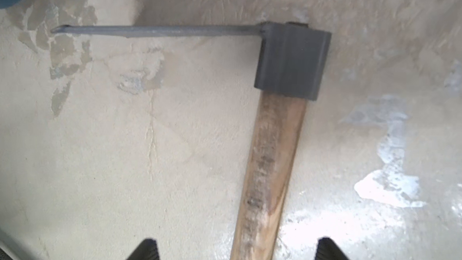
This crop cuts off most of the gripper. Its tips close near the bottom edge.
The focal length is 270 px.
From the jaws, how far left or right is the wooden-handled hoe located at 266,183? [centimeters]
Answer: Right: 1.5 centimeters
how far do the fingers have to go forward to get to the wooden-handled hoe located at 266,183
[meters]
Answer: About 0.049 meters
